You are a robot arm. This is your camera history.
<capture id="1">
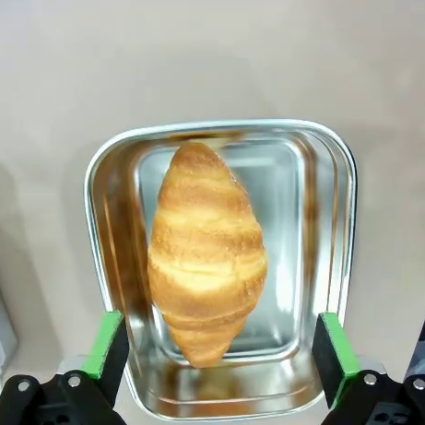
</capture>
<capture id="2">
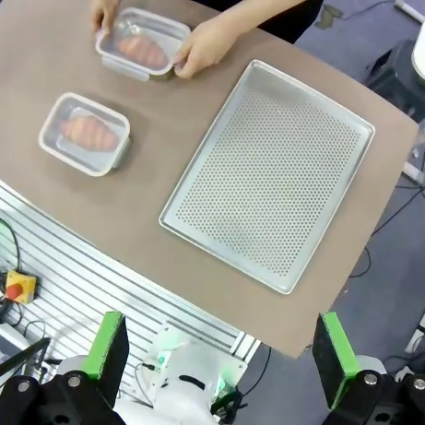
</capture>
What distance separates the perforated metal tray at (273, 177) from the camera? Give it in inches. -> 26.2 inches
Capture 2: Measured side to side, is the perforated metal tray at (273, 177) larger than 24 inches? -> no
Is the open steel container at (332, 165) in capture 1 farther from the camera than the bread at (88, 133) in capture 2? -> no
